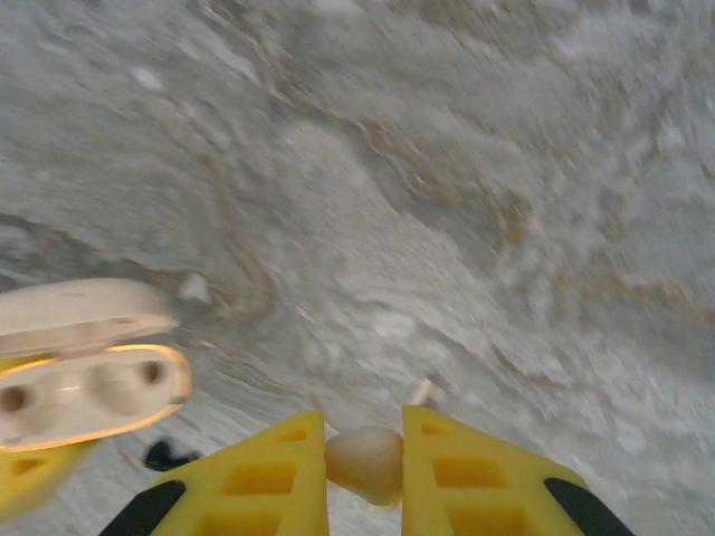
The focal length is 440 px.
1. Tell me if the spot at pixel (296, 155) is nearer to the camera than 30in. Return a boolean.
True
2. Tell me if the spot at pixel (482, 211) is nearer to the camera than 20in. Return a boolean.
True
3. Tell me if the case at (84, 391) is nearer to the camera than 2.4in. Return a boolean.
False
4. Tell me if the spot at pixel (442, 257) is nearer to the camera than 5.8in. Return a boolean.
False
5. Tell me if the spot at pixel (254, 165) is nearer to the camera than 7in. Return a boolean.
False
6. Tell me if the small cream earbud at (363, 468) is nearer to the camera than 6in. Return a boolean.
True
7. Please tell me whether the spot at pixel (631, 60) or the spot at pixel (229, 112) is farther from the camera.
The spot at pixel (229, 112)
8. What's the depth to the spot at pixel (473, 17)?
10.8in
